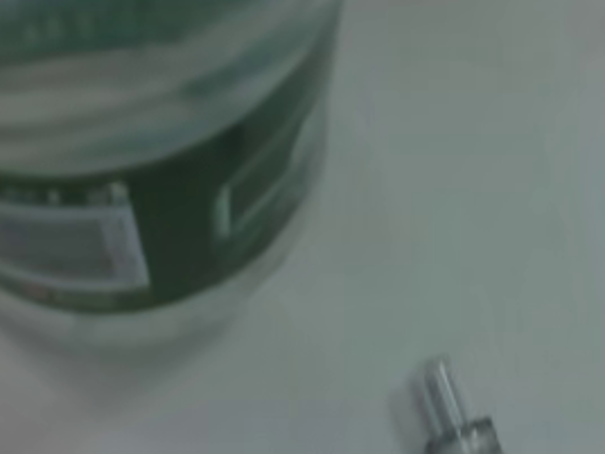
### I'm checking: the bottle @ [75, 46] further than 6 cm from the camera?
yep

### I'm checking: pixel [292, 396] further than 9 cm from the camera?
yep

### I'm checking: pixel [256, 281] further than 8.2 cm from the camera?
yep

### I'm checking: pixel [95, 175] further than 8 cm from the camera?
yep

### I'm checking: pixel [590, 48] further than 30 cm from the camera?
nope

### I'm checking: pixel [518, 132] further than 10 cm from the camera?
yep

